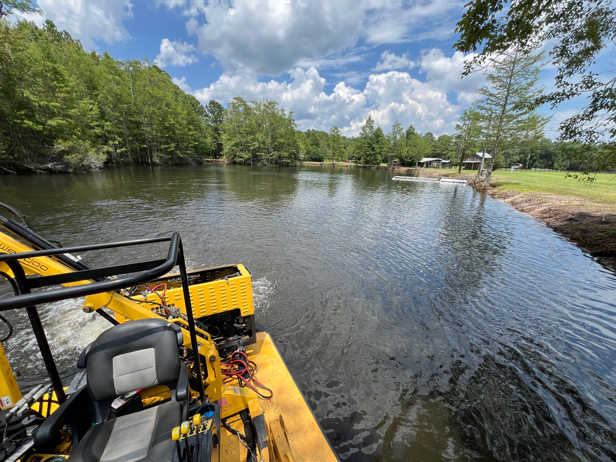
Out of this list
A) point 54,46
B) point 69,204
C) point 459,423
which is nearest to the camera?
point 459,423

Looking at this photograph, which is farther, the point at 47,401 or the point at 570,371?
the point at 570,371

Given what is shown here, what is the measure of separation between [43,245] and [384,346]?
569 cm

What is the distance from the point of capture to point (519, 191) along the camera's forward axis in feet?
79.3

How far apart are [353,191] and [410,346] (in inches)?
892

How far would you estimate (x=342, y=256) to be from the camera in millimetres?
9836

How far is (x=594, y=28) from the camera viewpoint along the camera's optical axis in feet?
17.7

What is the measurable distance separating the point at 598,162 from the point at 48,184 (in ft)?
111

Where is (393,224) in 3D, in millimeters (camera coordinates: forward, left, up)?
(14516, -5207, 378)

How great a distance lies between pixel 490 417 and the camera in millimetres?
3846

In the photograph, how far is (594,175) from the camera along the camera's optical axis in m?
9.31

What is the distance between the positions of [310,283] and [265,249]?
10.5 feet

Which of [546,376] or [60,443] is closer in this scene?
[60,443]

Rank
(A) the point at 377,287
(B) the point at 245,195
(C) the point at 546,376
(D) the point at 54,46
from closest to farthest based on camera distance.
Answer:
(C) the point at 546,376
(A) the point at 377,287
(B) the point at 245,195
(D) the point at 54,46

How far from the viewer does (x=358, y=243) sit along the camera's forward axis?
11.3m

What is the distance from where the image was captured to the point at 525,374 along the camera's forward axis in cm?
468

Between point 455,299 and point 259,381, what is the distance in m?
6.20

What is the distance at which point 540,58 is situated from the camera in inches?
1059

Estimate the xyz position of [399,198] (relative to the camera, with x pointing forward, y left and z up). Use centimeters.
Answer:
(2345, -902, 322)

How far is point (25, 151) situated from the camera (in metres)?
24.5

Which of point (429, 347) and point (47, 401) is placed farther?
point (429, 347)

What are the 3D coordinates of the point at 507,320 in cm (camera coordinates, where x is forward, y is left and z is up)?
(621, -521, -234)

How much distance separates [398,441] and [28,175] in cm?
3744
